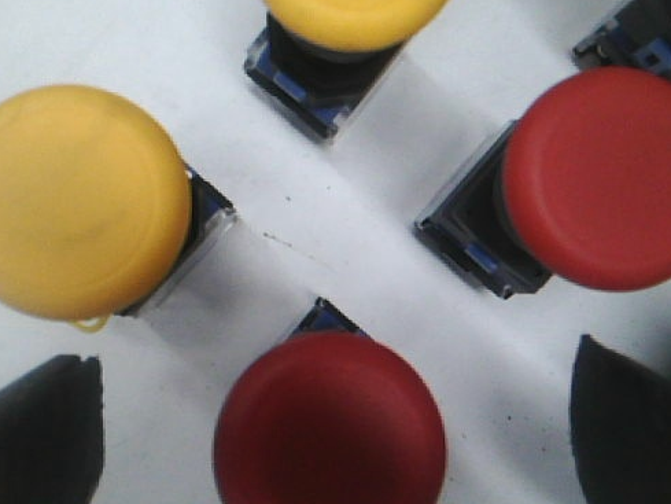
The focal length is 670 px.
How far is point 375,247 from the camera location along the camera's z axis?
18.5 cm

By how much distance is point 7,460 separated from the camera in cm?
7.5

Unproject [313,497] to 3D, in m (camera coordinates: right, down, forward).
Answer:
(-0.003, 0.039, 0.108)

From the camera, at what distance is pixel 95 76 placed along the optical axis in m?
0.18

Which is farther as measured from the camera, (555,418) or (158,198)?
(555,418)

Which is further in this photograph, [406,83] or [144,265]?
[406,83]

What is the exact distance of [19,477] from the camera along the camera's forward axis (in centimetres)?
7.7

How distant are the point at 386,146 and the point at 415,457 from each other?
99 millimetres

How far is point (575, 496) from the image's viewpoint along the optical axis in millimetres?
186

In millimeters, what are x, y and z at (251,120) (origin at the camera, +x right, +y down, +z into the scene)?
(-23, -36, 184)

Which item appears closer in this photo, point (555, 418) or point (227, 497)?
point (227, 497)

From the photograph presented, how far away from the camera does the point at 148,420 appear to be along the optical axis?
17.9 centimetres

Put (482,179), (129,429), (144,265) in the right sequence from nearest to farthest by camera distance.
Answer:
1. (144,265)
2. (482,179)
3. (129,429)

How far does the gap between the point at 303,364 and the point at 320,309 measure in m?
0.07

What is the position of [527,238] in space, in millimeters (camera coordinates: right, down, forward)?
(33, -2, 115)

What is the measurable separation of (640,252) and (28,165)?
0.10 metres

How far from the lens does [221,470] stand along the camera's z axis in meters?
0.11

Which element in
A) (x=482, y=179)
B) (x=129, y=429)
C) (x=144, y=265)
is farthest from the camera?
(x=129, y=429)

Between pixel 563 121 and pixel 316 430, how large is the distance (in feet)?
0.21

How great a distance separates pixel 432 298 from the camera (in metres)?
0.18

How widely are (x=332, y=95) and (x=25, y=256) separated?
0.260 feet

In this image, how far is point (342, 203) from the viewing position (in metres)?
0.18

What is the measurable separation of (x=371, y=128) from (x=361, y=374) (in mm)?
94
